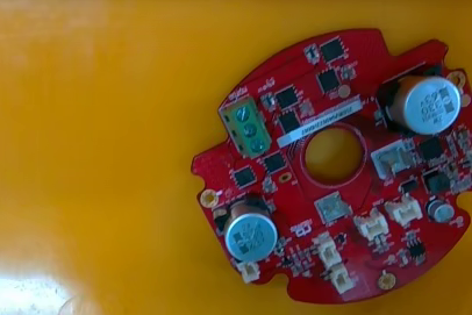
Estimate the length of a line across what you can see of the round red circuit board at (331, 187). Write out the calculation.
Real size ≈ 8.9 cm
Endpoints: (331, 33), (331, 302)
Apparent size = 302 − 33 = 269 px
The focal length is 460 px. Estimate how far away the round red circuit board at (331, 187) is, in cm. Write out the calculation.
Distance = focal length × real size ÷ apparent size = 460 × 8.9 ÷ 269 = 15.2 cm
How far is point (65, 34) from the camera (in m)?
0.136
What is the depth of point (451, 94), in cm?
12.2
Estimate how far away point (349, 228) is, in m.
0.150
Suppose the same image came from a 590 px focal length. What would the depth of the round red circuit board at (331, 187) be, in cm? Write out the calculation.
Distance = focal length × real size ÷ apparent size = 590 × 8.9 ÷ 269 = 19.5 cm
